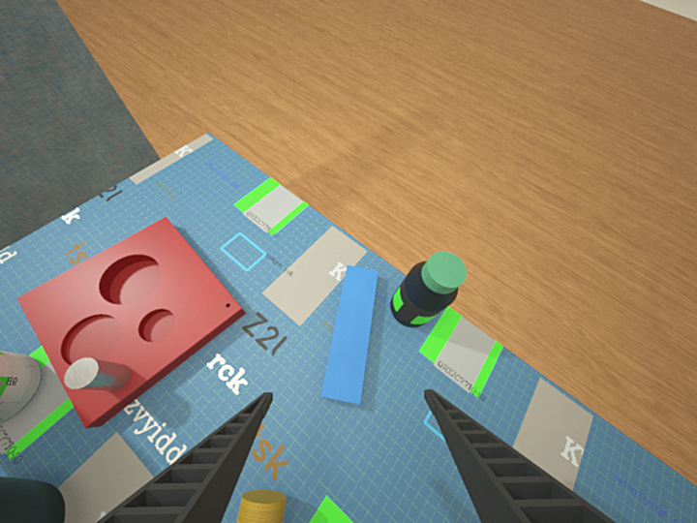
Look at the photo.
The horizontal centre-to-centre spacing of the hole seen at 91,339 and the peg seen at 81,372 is 4.2 cm.
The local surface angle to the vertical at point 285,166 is 90°.
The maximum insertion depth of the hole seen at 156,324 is 0.9 cm.
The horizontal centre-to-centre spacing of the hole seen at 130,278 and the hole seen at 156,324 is 5.7 cm.
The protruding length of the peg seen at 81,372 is 3.6 cm.
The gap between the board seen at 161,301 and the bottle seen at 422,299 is 14.4 cm.
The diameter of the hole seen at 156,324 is 3.0 cm.
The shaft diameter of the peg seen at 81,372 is 2.0 cm.
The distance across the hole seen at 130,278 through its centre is 5.2 cm.
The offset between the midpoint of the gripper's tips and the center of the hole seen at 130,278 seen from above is 22.1 cm.
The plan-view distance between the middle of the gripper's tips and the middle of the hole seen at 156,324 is 17.0 cm.
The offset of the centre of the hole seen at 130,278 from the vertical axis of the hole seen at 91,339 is 5.8 cm.
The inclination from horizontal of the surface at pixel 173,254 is 0°.
